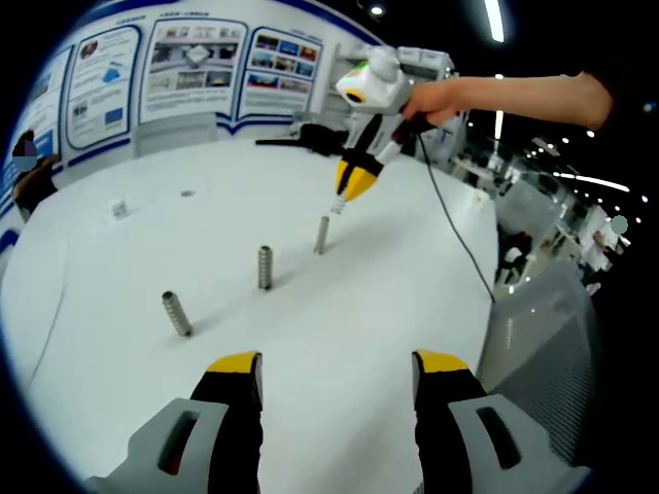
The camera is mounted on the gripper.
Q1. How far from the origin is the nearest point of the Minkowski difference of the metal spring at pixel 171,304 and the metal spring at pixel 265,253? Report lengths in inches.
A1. About 3.7 in

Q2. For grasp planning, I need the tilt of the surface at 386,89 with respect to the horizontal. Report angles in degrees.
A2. About 81°

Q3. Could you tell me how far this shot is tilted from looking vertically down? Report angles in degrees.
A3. About 55°

